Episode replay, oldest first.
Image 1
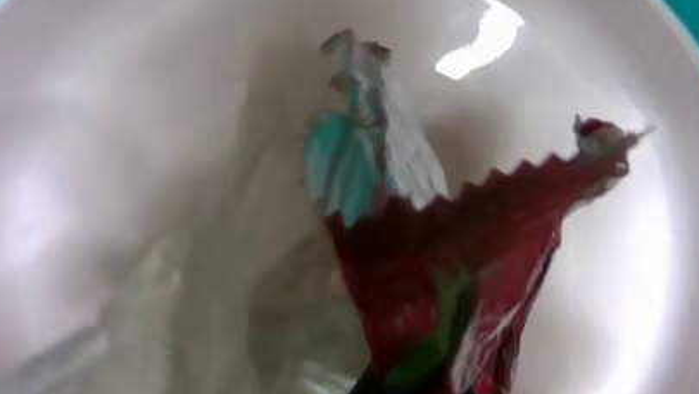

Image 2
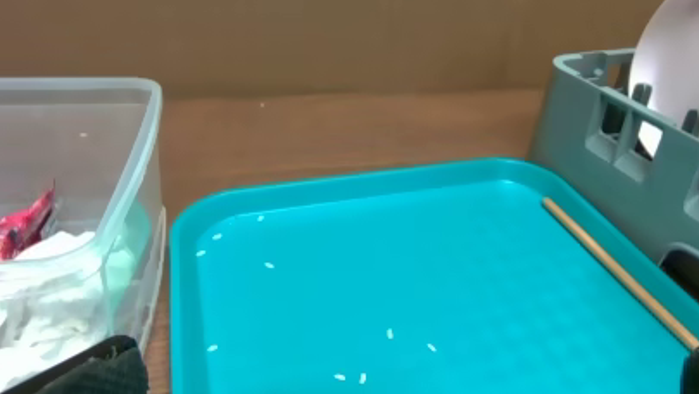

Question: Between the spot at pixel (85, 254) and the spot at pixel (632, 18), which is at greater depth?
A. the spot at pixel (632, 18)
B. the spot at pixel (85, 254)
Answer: A

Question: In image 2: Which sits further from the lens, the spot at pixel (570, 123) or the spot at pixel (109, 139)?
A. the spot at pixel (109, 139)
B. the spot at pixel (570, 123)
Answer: B

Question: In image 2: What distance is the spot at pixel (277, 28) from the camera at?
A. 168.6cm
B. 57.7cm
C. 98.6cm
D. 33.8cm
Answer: B

